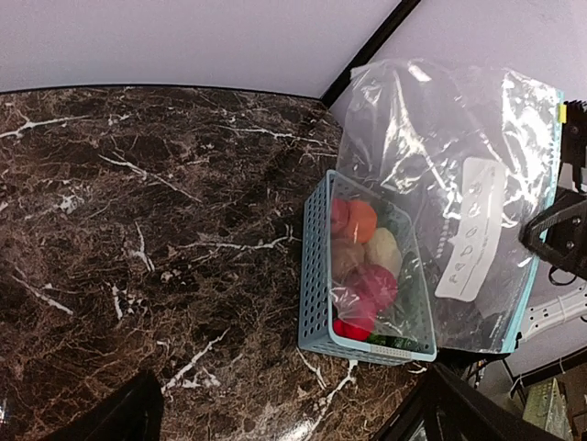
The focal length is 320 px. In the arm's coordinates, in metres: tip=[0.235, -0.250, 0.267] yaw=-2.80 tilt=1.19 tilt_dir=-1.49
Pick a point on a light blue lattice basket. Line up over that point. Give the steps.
Light blue lattice basket: pixel (316, 337)
Spot straight below the gripper: (154, 413)
Error right in the picture: about 0.167 m
Error up in the picture: about 0.104 m
Picture right, in the arm's axes = (cos(yaw), sin(yaw)) = (cos(-2.80), sin(-2.80)) = (-0.942, -0.335)
Picture up, in the arm's axes = (-sin(yaw), cos(yaw)) = (0.335, -0.942)
Move = error right * picture right + error up * picture up = 0.167 * (-0.942, -0.335) + 0.104 * (0.335, -0.942) = (-0.122, -0.154) m
New position = tip + move = (0.235, -0.250) + (-0.122, -0.154) = (0.113, -0.404) m
Distance to move = sqrt((-0.122)^2 + (-0.154)^2) = 0.196 m
Lined up already (within 0.02 m)? 0.196 >= 0.02, so no
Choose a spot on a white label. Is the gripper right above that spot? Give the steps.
White label: pixel (475, 241)
Spot straight below the gripper: (154, 413)
Error right in the picture: about 0.133 m
Error up in the picture: about 0.091 m
Picture right, in the arm's axes = (cos(yaw), sin(yaw)) = (cos(-2.80), sin(-2.80)) = (-0.942, -0.335)
Picture up, in the arm's axes = (-sin(yaw), cos(yaw)) = (0.335, -0.942)
Move = error right * picture right + error up * picture up = 0.133 * (-0.942, -0.335) + 0.091 * (0.335, -0.942) = (-0.095, -0.130) m
New position = tip + move = (0.235, -0.250) + (-0.095, -0.130) = (0.140, -0.380) m
Distance to move = sqrt((-0.095)^2 + (-0.130)^2) = 0.161 m
Lined up (within 0.02 m)? 0.161 >= 0.02, so no
